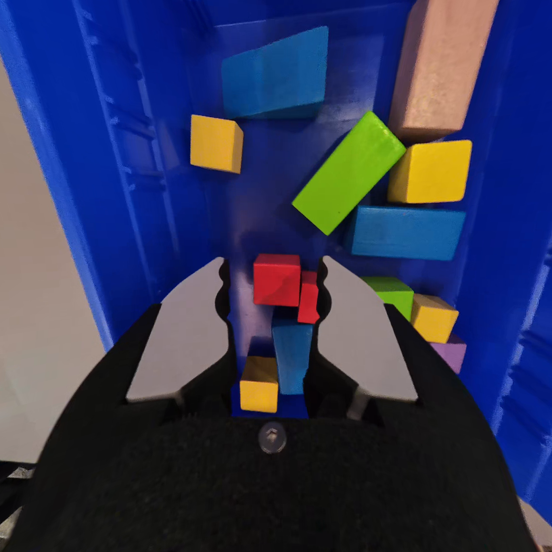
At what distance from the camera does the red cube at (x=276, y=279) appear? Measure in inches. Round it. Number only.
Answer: 6
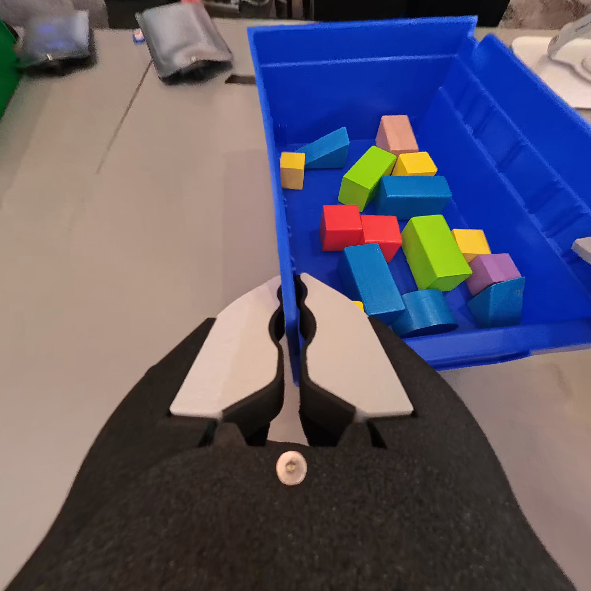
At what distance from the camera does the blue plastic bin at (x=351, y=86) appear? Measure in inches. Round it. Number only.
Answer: 10
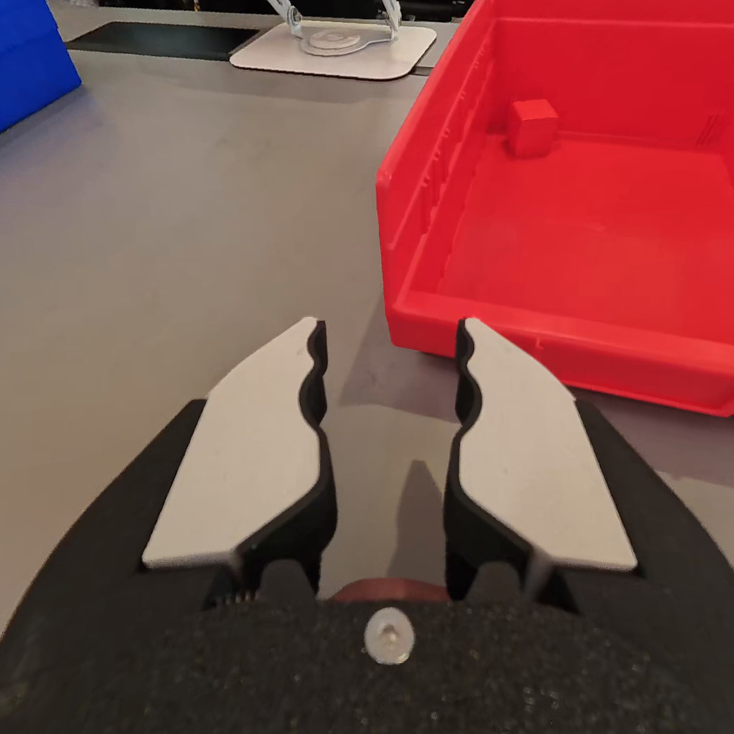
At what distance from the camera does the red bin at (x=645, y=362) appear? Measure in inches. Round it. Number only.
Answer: 6
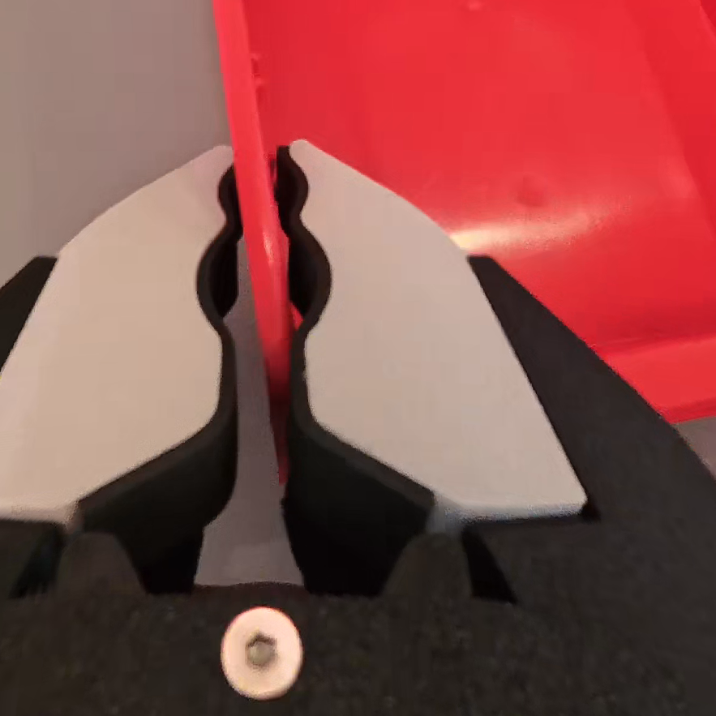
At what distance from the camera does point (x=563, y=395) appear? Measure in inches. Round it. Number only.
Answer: 3
